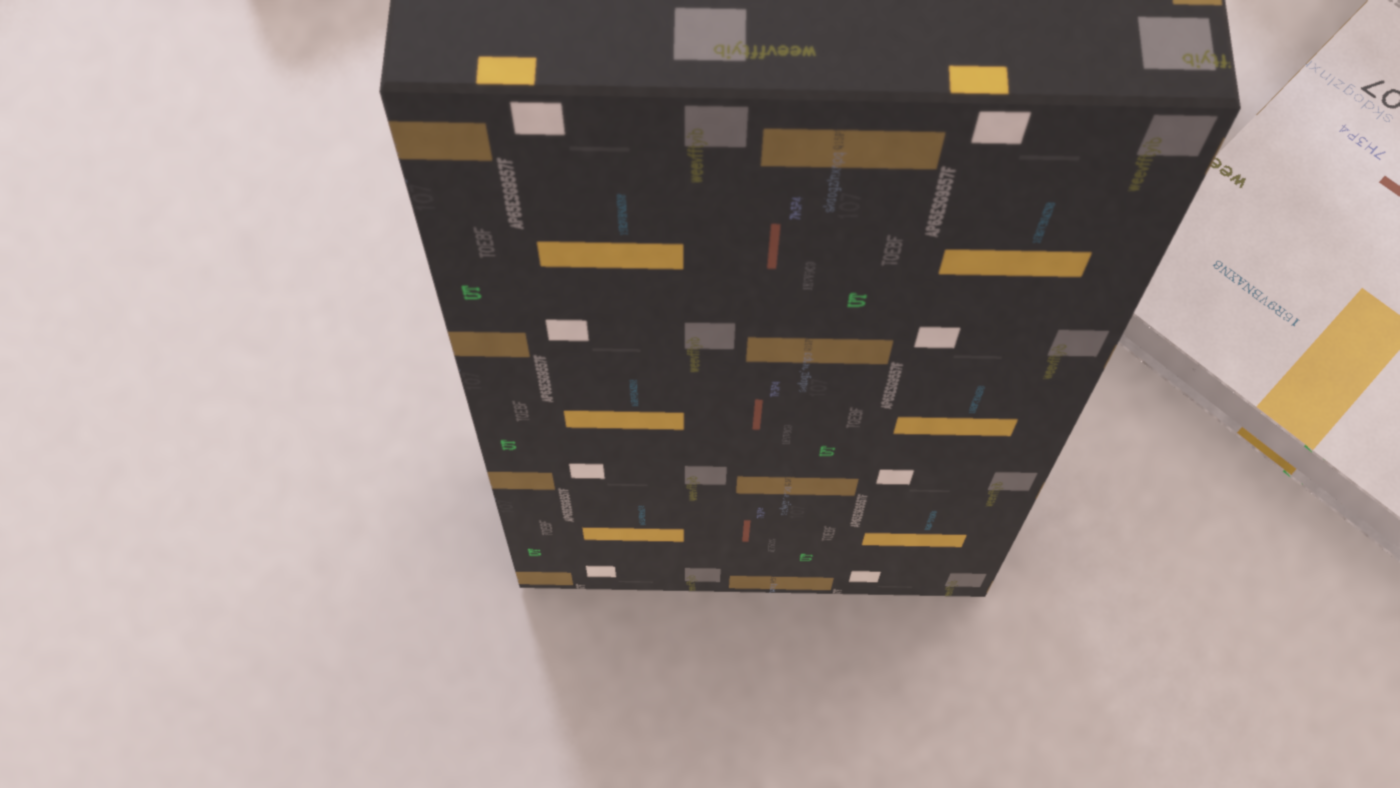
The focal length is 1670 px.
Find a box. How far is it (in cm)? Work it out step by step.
Position in the image: (791, 265)
Edge pixels: (438, 298), (1141, 298)
Size in pixels = 1141 - 438 = 703 px
Physical size ≈ 9.4 cm
Depth = focal length × physical size / size in pixels = 1670 × 9.4 / 703 = 22.3 cm
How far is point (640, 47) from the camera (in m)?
0.18
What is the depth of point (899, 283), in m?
0.22
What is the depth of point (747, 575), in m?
0.33
